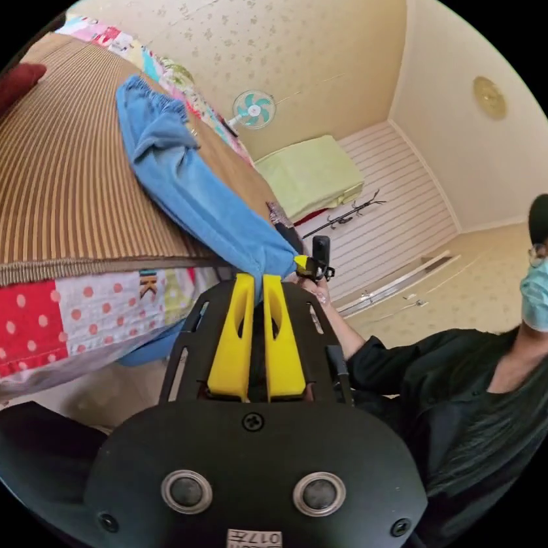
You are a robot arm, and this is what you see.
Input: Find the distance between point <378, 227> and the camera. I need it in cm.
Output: 222.6 centimeters or so.
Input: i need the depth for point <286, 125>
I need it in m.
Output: Estimated at 1.590 meters.
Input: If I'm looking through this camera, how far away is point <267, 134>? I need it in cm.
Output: Approximately 161.8 centimeters.
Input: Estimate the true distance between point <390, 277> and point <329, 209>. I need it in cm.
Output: The distance is about 124.0 centimeters.
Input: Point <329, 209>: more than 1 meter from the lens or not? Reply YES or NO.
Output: YES.
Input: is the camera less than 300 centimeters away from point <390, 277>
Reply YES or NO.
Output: YES.
